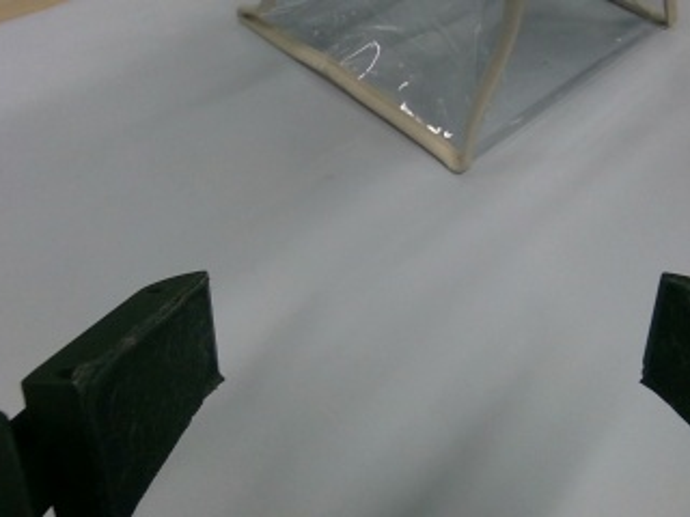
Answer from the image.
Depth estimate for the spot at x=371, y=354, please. 19.3 centimetres, roughly.
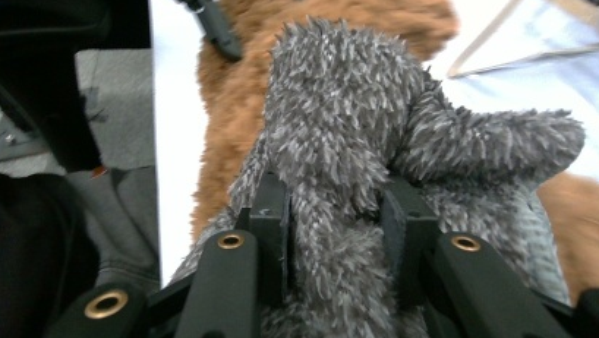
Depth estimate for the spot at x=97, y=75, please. 144.7 centimetres, roughly.
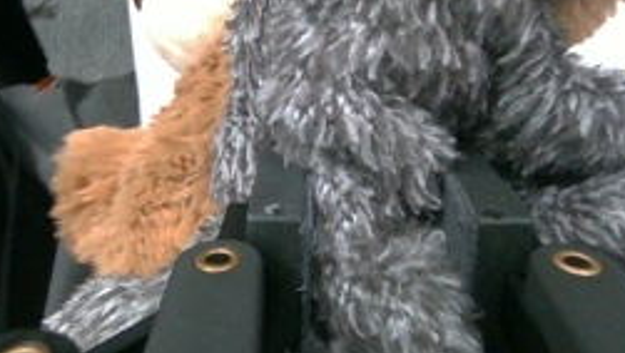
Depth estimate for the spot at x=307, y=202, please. 8.3 centimetres, roughly.
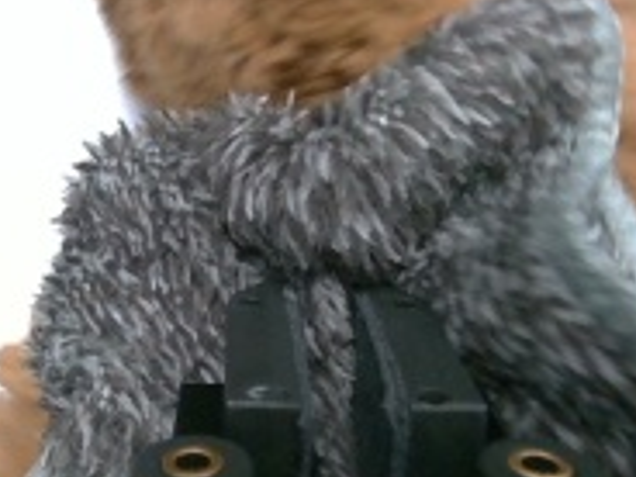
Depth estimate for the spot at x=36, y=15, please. 22.1 centimetres, roughly.
